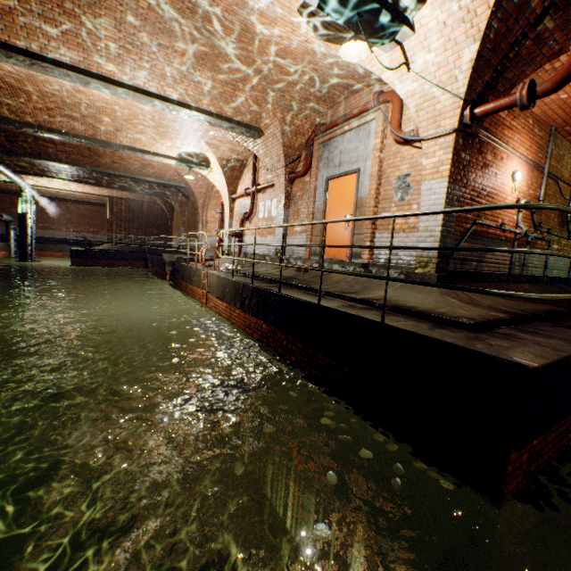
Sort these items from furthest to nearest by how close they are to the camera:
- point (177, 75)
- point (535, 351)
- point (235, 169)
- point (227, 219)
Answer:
point (227, 219)
point (235, 169)
point (177, 75)
point (535, 351)

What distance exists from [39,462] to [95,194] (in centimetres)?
2118

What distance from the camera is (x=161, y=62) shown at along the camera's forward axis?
6.17 meters

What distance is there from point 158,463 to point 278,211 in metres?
8.17

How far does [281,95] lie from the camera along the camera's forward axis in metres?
7.11

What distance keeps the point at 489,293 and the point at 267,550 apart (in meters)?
5.76

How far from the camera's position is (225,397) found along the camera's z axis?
809cm

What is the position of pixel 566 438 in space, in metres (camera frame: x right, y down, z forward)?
(3.26, 1.78, 3.31)

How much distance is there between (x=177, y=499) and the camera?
6.51 metres

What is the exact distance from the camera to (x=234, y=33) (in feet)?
17.5

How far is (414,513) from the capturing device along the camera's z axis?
10.3 feet

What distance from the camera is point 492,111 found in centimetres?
439

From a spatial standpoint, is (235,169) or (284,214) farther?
(235,169)

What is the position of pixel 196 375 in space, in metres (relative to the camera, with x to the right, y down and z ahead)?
(-3.31, 3.34, 10.63)

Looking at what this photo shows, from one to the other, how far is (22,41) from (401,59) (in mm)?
7172

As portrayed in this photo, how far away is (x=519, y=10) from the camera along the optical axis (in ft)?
12.6

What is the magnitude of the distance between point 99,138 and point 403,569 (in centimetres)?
1390

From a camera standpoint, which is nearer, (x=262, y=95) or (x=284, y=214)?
(x=262, y=95)

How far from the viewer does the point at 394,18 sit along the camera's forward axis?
4.18 m

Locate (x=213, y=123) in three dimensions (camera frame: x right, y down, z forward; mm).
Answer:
(-2044, -4608, 8125)

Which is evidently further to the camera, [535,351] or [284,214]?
[284,214]

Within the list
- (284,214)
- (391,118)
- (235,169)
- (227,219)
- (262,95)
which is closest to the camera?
(391,118)

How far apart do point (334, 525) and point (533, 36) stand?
782 cm
